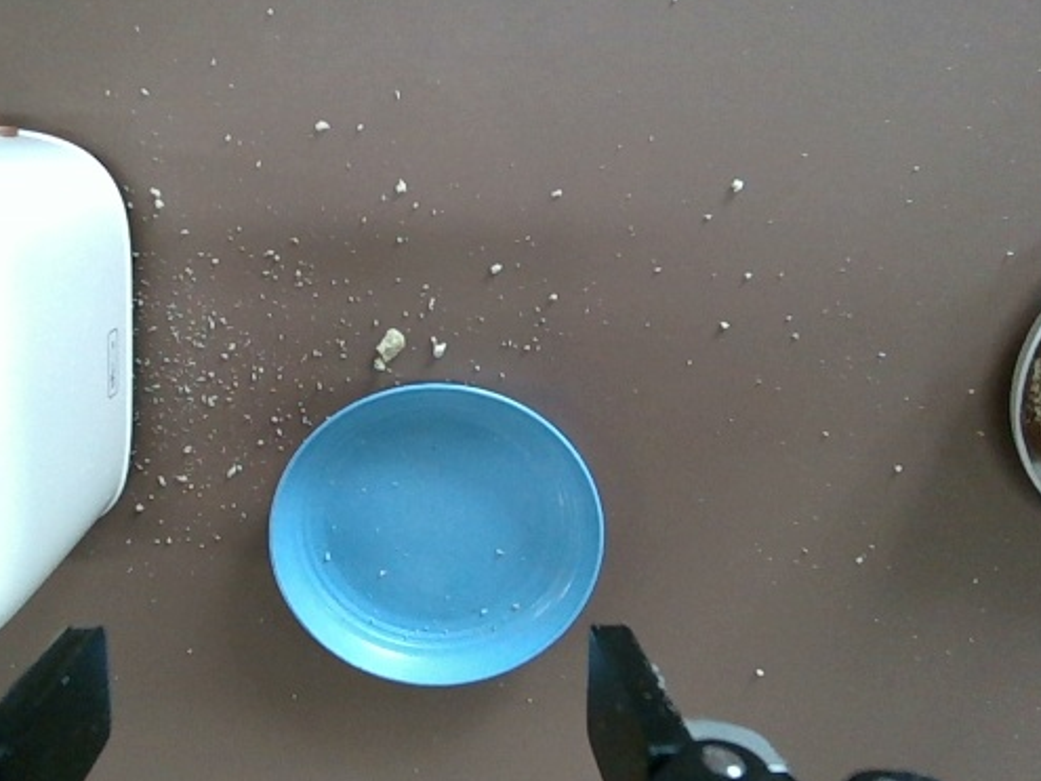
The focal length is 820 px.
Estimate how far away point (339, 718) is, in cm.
54.5
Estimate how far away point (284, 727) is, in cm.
54.8
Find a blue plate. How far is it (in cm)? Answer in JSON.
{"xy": [440, 531], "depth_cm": 50.1}
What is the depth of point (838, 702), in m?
0.534
